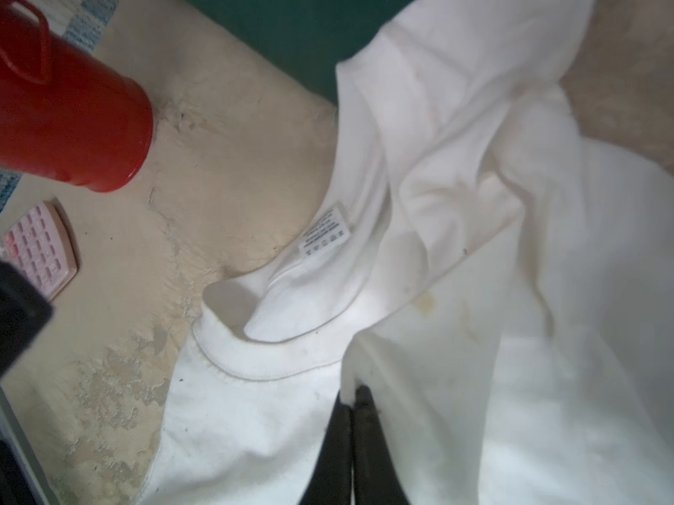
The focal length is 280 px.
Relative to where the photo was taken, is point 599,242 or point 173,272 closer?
point 599,242

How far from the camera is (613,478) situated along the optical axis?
0.113 meters

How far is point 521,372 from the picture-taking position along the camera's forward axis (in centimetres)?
13.1

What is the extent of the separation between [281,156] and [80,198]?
7.81 inches

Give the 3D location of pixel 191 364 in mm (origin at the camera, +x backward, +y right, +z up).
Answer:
(-181, -89, -64)

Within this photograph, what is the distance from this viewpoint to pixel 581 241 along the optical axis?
120 millimetres

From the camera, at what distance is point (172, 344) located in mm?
217

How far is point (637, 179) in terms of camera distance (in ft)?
0.390

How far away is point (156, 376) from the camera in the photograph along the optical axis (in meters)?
0.219

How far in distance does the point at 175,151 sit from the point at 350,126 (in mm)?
153

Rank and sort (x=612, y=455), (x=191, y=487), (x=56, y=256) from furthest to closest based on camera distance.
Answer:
(x=56, y=256) > (x=191, y=487) > (x=612, y=455)

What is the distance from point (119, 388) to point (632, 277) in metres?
0.330

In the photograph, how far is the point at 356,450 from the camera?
0.069 meters

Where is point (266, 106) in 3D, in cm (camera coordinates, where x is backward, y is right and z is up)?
(-20.2, -4.9, 9.6)

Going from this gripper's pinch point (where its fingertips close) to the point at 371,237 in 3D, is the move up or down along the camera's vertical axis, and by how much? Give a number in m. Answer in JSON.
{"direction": "up", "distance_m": 0.057}

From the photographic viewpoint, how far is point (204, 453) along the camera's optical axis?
191mm

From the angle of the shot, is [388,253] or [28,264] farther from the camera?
[28,264]

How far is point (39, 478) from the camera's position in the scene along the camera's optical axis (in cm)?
25.1

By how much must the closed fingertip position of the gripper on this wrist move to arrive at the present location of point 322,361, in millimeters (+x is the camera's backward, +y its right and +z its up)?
(-78, -13, -12)

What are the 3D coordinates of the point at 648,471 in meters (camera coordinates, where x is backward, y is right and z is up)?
(-0.107, 0.125, -0.083)

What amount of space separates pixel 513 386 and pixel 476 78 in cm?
13.5

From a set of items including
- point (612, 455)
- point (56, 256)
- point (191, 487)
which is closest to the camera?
point (612, 455)

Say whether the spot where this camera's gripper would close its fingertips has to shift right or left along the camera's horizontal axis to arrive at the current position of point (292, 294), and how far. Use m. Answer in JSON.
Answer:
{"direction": "left", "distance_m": 0.029}

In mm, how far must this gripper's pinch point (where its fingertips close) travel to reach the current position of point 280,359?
80

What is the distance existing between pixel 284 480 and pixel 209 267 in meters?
0.136

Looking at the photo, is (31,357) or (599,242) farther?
(31,357)

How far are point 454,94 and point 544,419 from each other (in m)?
0.146
